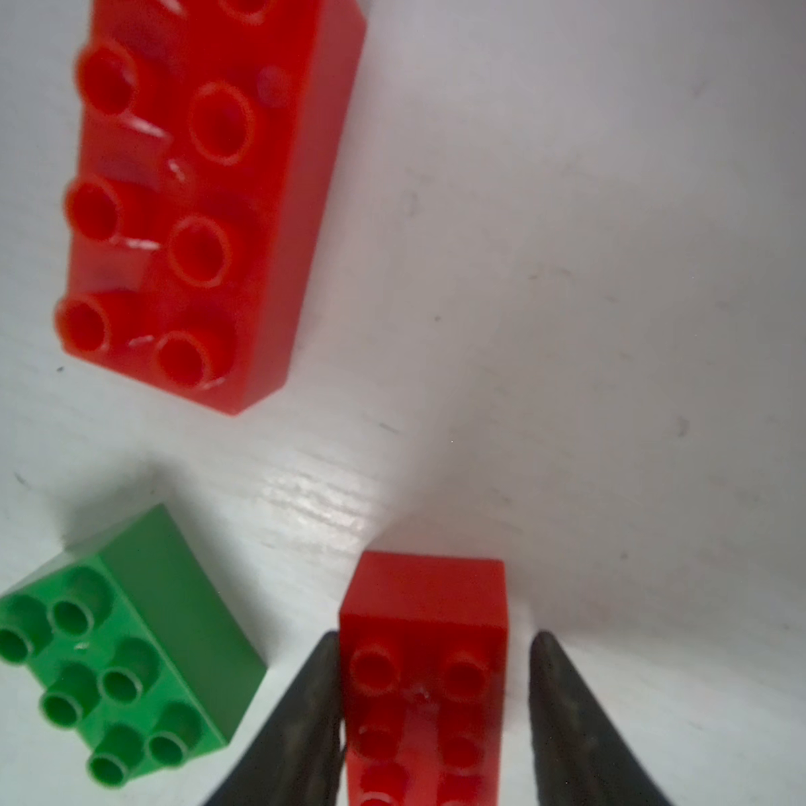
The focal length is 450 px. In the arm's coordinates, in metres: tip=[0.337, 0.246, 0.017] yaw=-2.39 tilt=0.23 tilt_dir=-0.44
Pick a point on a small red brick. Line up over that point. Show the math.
Small red brick: at (424, 592)
Spot straight below the gripper: (432, 657)
Gap right in the image ≈ -0.001 m
Gap up in the image ≈ 0.018 m
Image right, in the arm's axes = (cos(yaw), sin(yaw)) = (cos(-2.39), sin(-2.39)) = (-0.731, -0.683)
Image up, in the arm's axes = (-sin(yaw), cos(yaw)) = (0.683, -0.731)
Move = gap right · image right + gap up · image up = -0.001 · (-0.731, -0.683) + 0.018 · (0.683, -0.731) = (0.013, -0.012) m
New position = tip + move = (0.337, 0.246) + (0.013, -0.012) = (0.350, 0.234) m
Length of the move = √(0.013² + (-0.012)²) = 0.018 m
Lined up before moving (within 0.02 m)? 0.018 < 0.02, so yes
